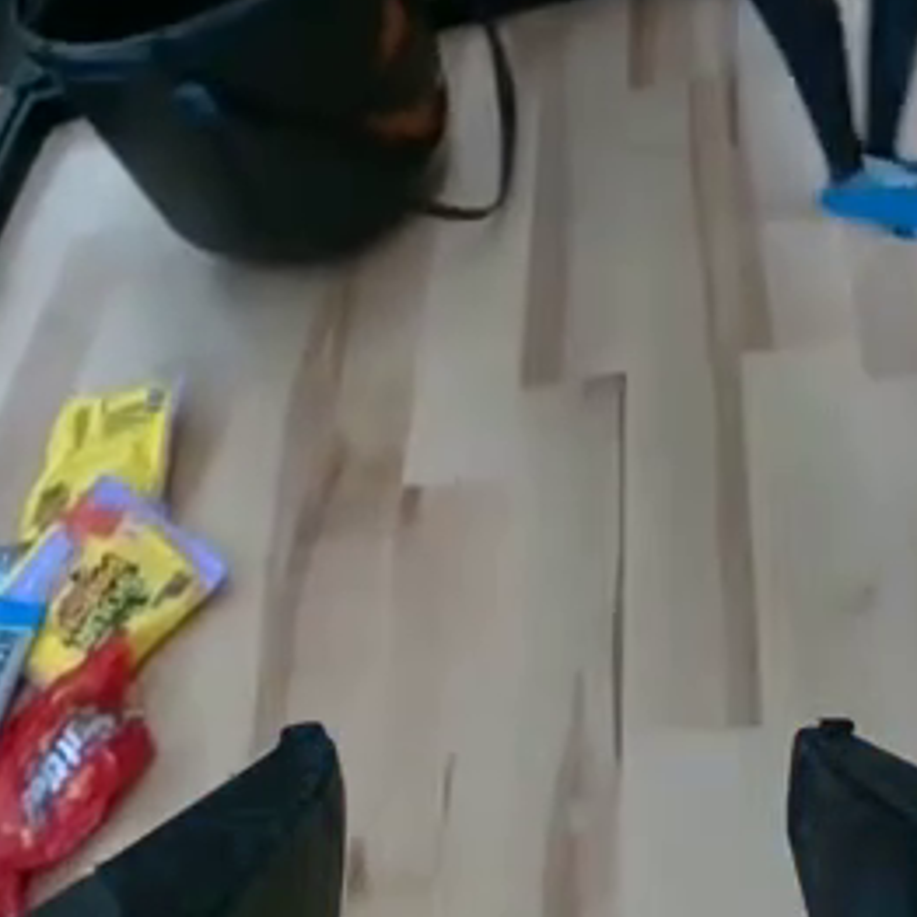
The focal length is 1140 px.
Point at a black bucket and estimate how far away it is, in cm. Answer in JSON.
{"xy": [236, 47], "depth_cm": 42.4}
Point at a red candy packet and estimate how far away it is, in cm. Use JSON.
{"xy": [75, 747], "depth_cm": 39.3}
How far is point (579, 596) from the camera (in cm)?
39.0
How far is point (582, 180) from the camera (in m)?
0.51
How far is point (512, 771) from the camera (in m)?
0.36
